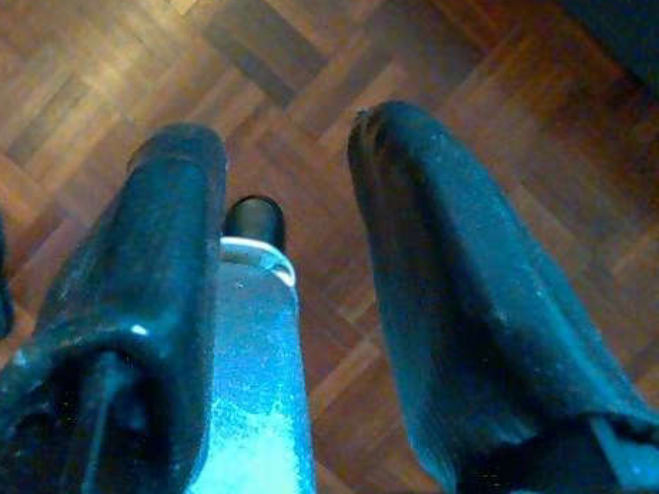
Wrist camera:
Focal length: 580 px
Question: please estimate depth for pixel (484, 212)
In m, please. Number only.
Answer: 0.066

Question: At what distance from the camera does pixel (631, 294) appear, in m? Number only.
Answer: 0.725

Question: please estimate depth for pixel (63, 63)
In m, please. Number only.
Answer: 0.608

